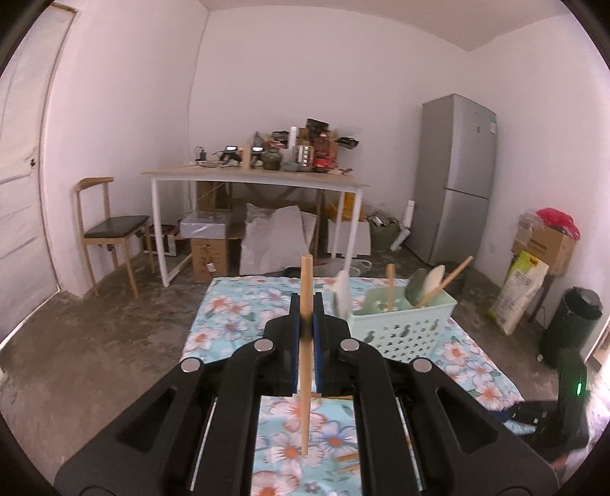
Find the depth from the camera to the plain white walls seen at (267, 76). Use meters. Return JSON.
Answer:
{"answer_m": 1.94}
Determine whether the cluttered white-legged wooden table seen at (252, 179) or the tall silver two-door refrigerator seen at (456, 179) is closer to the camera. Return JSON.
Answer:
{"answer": "cluttered white-legged wooden table"}
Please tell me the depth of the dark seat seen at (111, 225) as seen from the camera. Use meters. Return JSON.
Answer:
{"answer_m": 1.06}
